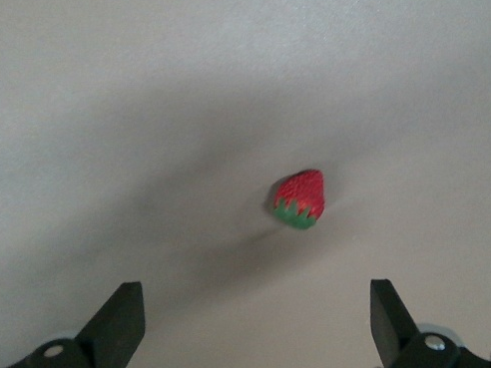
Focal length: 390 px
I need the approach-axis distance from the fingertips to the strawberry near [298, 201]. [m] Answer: 0.074 metres
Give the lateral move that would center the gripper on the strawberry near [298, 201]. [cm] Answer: right by 2.1 centimetres
